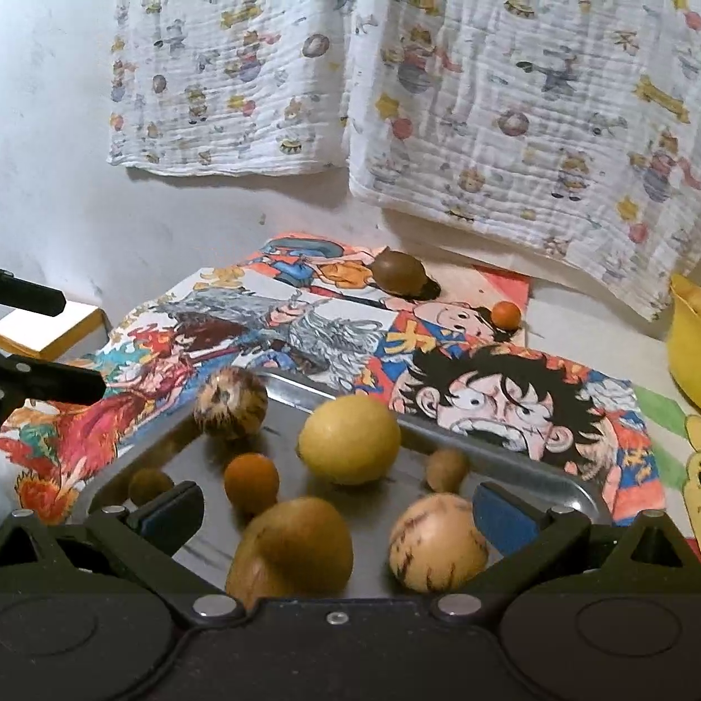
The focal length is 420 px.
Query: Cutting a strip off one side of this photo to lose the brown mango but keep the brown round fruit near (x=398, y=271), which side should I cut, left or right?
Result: Left.
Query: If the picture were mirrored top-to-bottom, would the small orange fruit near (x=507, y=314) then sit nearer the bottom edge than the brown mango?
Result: Yes.
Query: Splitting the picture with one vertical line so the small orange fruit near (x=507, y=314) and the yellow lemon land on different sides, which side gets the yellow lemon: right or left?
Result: Left.
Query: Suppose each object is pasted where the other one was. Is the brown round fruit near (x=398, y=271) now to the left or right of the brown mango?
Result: Left.
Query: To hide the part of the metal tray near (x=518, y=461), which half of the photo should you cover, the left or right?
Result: Right.
